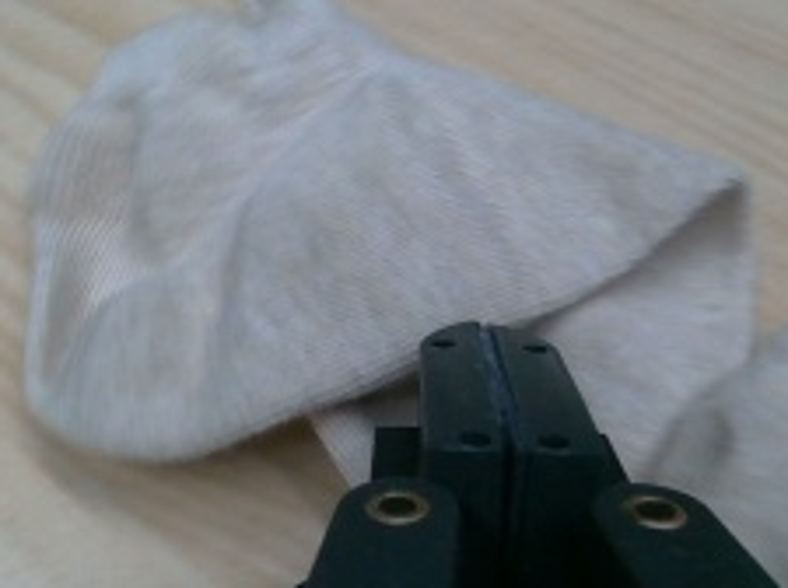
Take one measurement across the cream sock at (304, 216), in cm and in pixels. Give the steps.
Real size ~ 11.1 cm
Edge pixels: (33, 192), (748, 257)
Apparent size = sqrt((748 - 33)**2 + (257 - 192)**2) = 718 px
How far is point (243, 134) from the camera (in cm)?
11.7
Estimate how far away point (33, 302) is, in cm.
11.5
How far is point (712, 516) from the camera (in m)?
0.069
